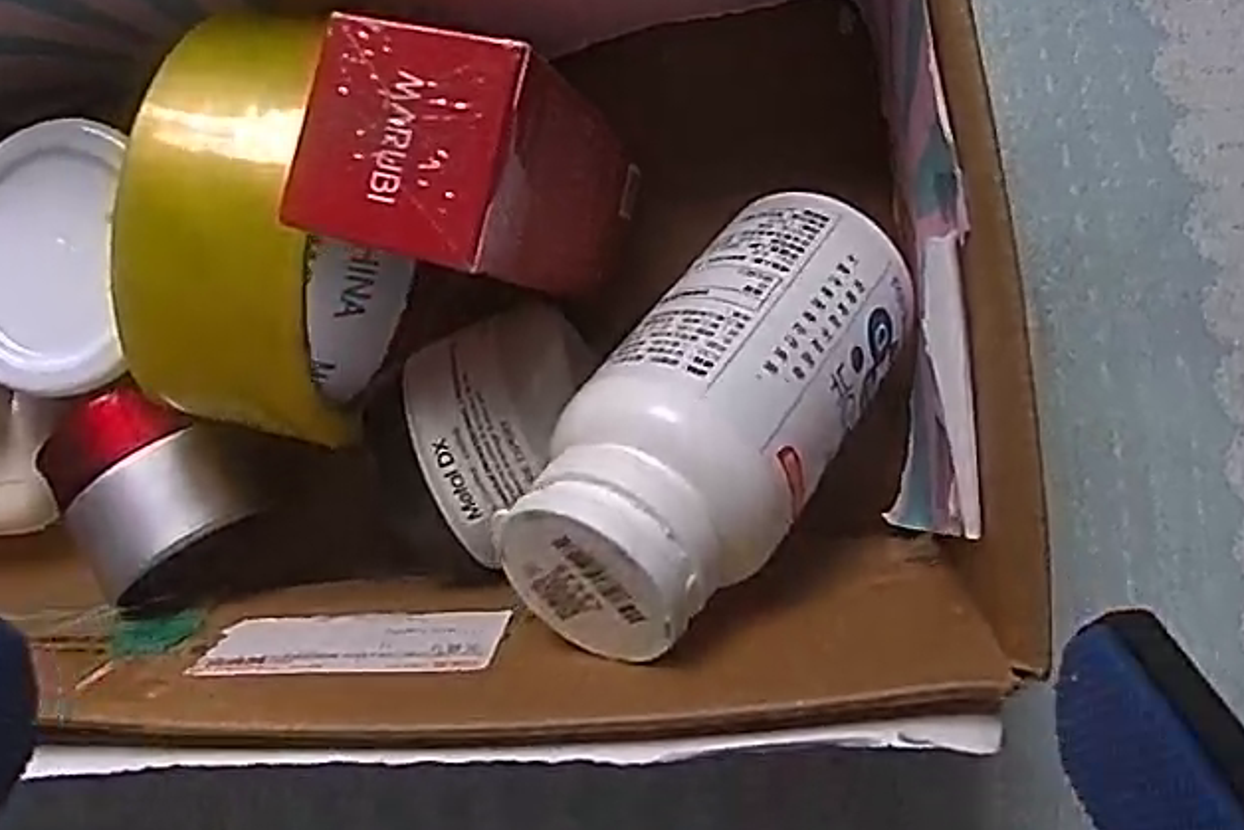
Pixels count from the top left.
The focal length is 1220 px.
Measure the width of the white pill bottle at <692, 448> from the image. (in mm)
46

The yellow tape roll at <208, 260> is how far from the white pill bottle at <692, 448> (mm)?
100

